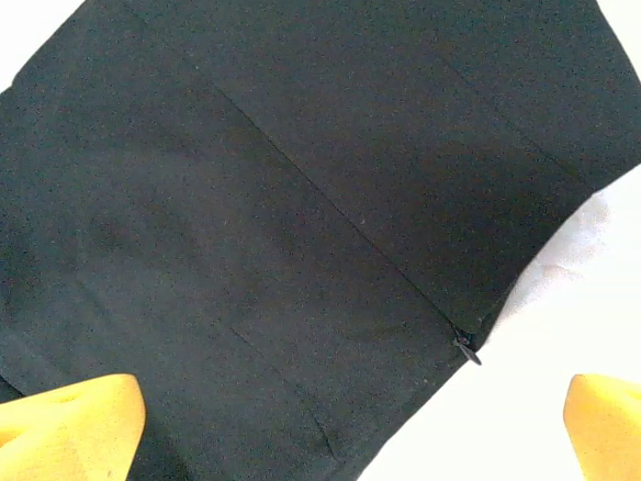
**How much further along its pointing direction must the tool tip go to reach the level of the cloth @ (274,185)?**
~15.0 cm

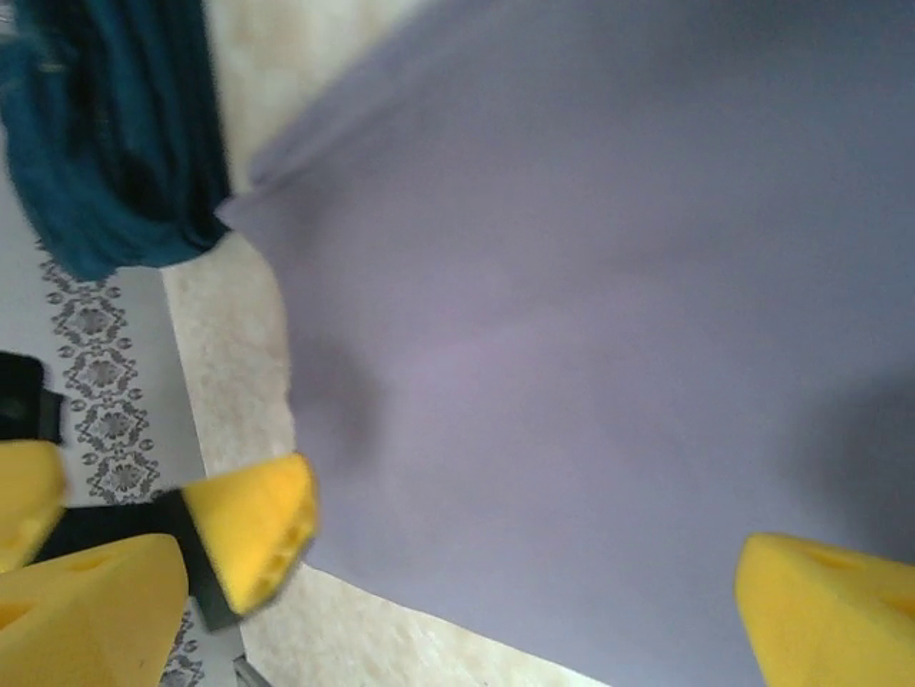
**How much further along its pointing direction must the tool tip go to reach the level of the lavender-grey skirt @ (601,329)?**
~8.5 cm

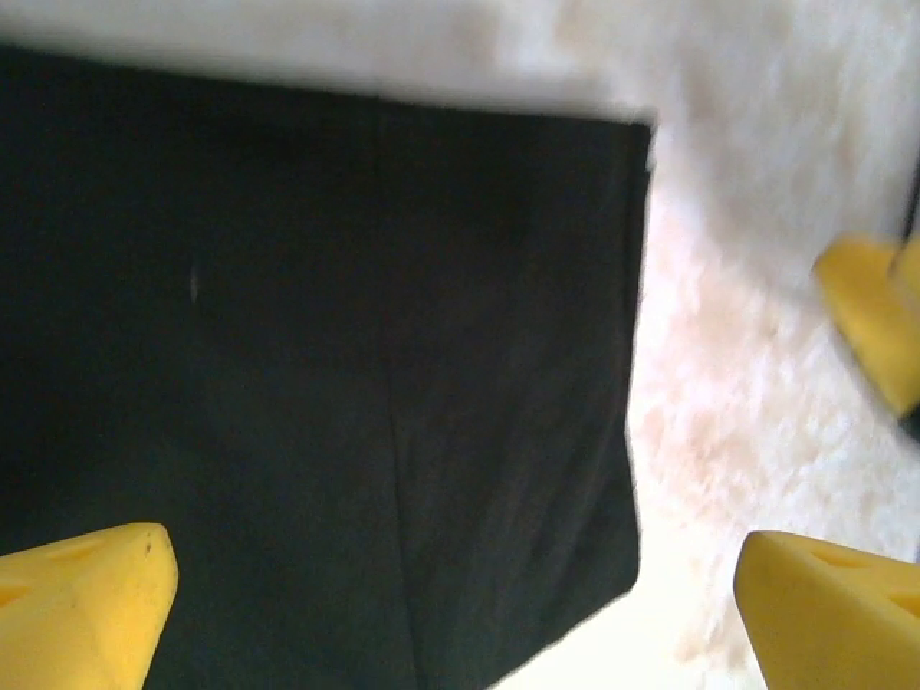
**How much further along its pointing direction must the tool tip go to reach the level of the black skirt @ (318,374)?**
~7.5 cm

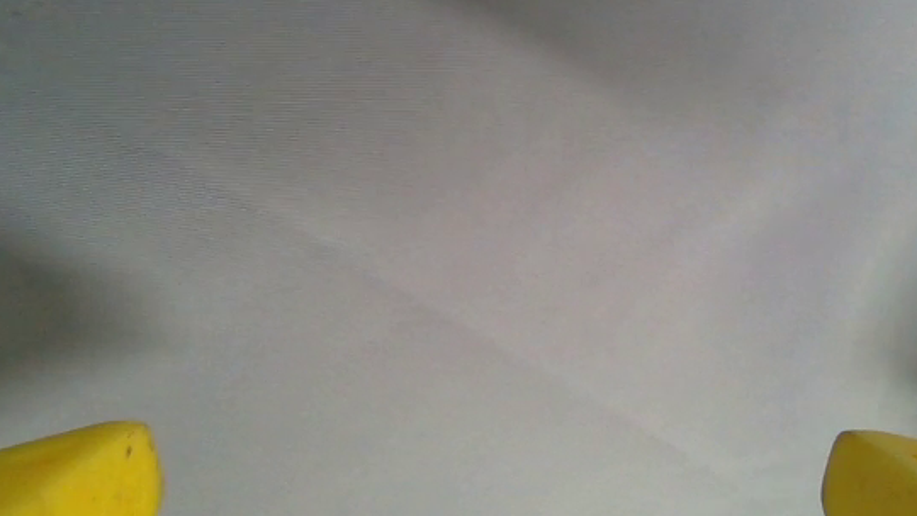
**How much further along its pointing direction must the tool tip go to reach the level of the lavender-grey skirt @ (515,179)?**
~5.7 cm

